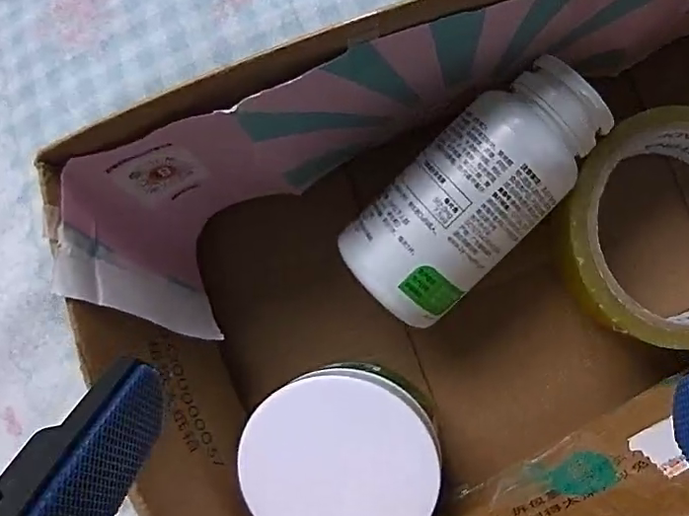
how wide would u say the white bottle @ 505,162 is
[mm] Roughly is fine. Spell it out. Forty-seven millimetres
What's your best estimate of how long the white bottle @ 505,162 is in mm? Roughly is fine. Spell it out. One hundred eleven millimetres
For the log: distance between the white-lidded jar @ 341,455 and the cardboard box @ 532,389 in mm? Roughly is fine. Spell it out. Ninety-two millimetres
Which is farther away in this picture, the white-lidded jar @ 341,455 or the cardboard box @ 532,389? The cardboard box
